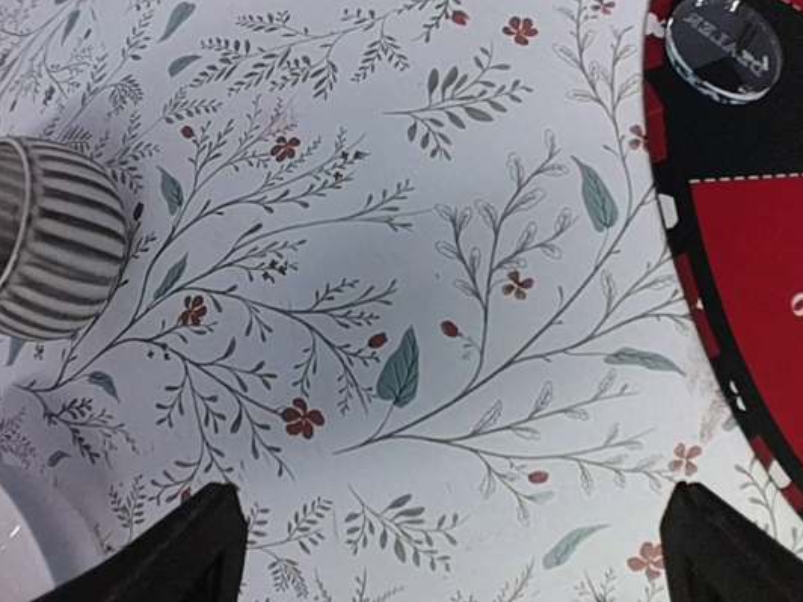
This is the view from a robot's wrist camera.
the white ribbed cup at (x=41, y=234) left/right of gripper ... Left
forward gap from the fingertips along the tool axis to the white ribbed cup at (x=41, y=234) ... 9.4 cm
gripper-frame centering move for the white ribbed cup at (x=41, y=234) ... 17.3 cm left, 2.3 cm up
